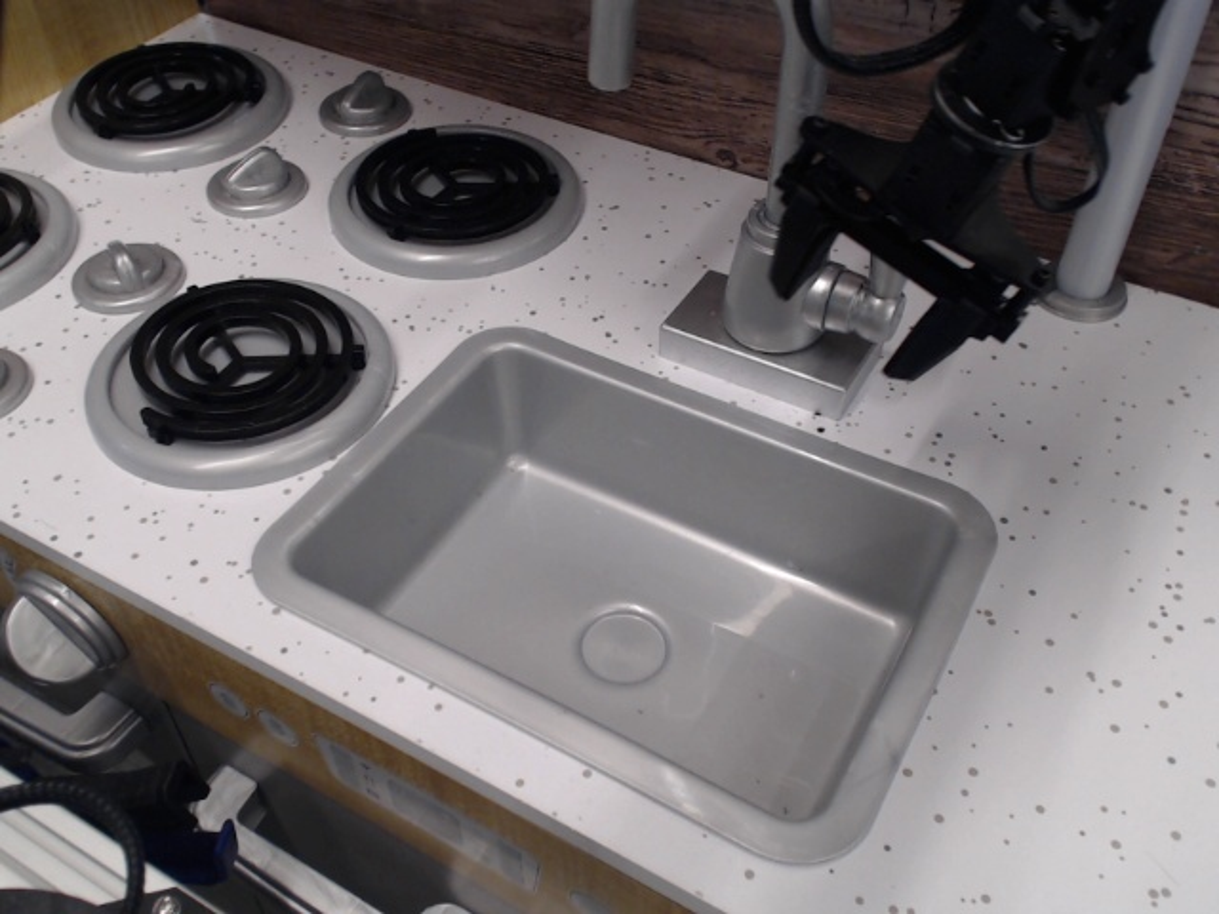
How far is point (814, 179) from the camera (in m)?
0.41
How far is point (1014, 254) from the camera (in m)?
0.40
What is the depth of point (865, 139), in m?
0.41
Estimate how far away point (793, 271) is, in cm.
43.7
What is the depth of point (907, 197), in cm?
39.0
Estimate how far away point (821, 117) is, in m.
0.41
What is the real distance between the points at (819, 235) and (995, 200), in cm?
6.2
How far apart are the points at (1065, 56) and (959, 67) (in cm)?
3.4
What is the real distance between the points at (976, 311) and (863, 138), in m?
0.07
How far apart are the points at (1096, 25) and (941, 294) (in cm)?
10.2
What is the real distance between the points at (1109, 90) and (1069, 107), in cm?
1.9
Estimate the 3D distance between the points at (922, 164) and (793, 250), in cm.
6.4
